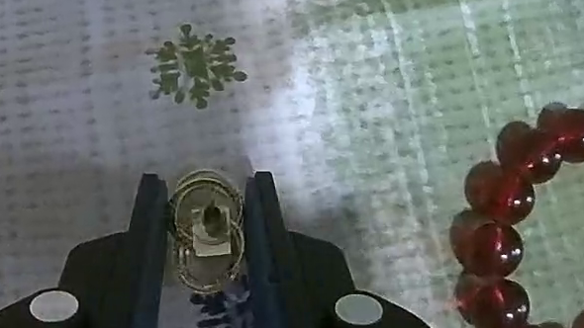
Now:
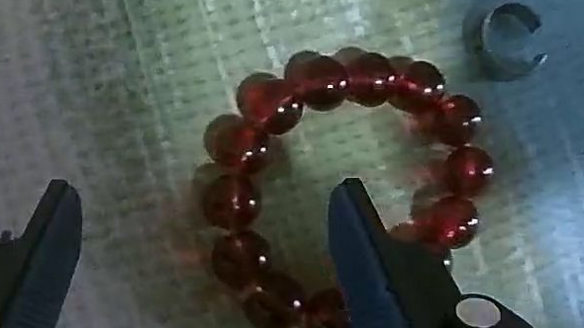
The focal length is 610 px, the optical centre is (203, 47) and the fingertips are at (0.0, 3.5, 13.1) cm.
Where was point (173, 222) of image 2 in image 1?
[434, 270]
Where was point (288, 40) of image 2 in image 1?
[543, 89]
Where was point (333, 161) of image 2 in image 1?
[575, 213]
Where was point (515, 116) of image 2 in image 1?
out of view
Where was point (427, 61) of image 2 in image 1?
out of view
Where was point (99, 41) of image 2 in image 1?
[367, 76]
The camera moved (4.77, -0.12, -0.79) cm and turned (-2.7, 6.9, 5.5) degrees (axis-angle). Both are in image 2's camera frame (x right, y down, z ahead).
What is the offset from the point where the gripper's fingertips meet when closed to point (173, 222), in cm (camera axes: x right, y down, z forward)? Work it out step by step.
Same point in image 1: (434, 270)
Lens distortion: too large to triangulate
Depth ≈ 13.7 cm
Right of the camera ≈ -0.7 cm
Down from the camera ≈ 4.1 cm
Offset = (right, down, depth) - fingertips = (-0.7, 4.1, 13.7) - (0.0, 3.5, 13.1) = (-0.7, 0.6, 0.6) cm
Would closing now pinch that exact spot? yes
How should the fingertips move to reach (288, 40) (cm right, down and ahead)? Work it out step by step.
Same point in image 1: (543, 89)
Lens distortion: too large to triangulate
Depth ≈ 15.3 cm
Right of the camera = (x - centre x) × depth / focal length = (288 - 203) × 15.3 / 610 = 2.1 cm
Down from the camera = (y - centre y) × depth / focal length = (40 - 47) × 15.3 / 610 = -0.2 cm
Offset = (right, down, depth) - fingertips = (2.1, -0.2, 15.3) - (0.0, 3.5, 13.1) = (2.1, -3.7, 2.2) cm
Would closing now pinch that exact spot? no
